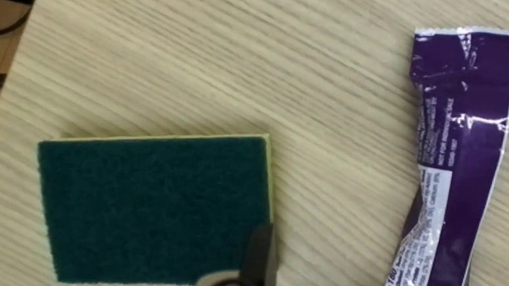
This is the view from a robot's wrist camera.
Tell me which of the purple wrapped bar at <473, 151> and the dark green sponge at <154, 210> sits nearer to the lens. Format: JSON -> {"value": "purple wrapped bar"}
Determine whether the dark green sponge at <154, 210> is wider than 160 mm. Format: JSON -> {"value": false}
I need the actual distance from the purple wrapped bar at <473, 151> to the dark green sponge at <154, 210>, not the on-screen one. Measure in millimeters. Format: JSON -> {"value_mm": 142}
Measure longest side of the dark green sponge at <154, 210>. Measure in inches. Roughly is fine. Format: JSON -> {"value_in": 4}
